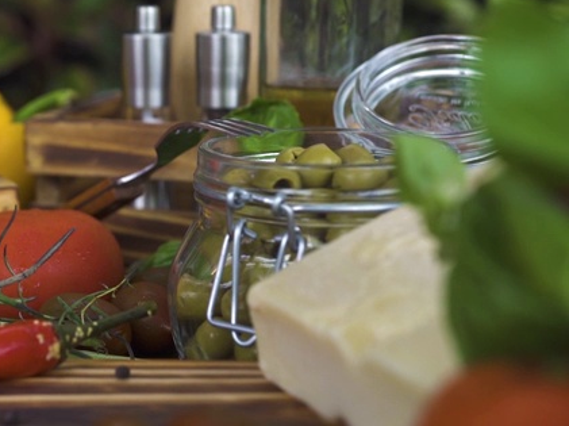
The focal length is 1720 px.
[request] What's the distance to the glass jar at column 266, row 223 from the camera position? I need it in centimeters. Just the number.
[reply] 73.5
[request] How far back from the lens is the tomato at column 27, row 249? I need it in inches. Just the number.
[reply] 33.7
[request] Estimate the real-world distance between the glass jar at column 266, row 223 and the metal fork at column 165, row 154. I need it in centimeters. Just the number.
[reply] 18.2
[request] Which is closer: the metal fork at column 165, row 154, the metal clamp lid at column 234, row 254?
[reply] metal clamp lid
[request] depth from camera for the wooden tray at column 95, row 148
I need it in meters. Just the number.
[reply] 1.031
